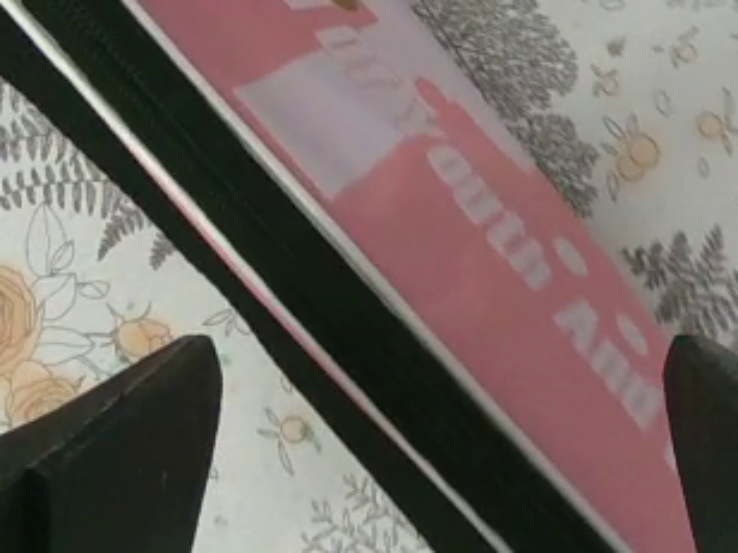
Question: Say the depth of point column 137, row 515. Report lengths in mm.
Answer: I'd estimate 116 millimetres.

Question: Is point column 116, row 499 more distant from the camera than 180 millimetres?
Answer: no

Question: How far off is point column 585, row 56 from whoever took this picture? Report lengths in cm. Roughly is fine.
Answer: The depth is 31 centimetres.

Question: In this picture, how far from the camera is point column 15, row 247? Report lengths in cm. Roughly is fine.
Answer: Roughly 33 centimetres.

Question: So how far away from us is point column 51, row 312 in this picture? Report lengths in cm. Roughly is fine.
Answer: Its depth is about 32 centimetres.

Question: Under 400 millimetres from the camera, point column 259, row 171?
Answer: yes

